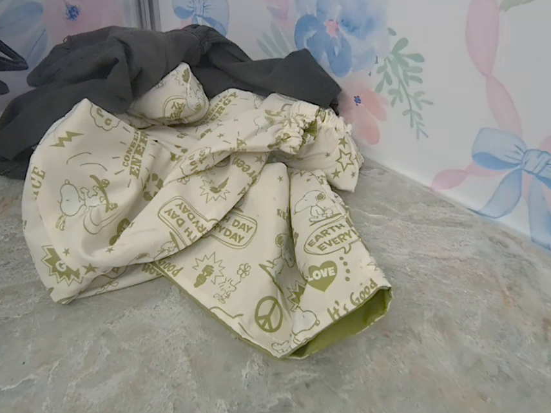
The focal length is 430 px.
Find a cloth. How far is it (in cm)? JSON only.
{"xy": [207, 203], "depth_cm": 43.7}
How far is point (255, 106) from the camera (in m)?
0.581
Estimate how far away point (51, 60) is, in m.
0.615
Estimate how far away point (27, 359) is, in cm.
37.3
